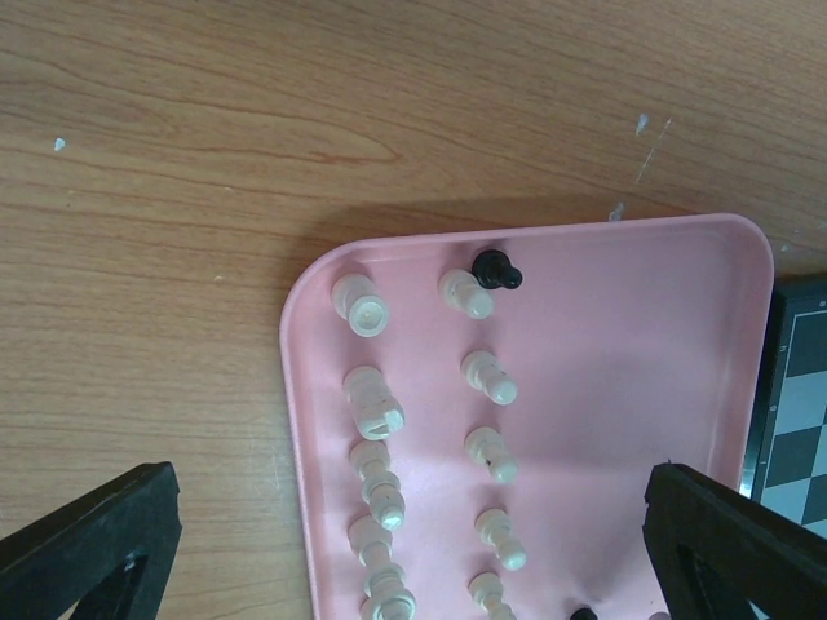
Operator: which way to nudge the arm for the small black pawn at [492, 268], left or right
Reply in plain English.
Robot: Right, judging by the image.
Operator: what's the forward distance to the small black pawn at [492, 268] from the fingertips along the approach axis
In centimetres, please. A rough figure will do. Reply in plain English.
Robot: 11 centimeters along the approach axis.
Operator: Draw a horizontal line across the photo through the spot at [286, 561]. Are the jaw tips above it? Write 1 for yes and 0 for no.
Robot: 1.
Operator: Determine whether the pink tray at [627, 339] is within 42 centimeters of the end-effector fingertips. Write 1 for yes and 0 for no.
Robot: 1
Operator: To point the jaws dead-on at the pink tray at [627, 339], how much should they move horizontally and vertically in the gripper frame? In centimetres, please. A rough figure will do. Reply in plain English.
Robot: Go 10 centimeters right and 4 centimeters down.
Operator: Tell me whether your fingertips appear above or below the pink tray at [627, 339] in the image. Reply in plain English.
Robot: The fingertips appear below the pink tray at [627, 339] in the image.
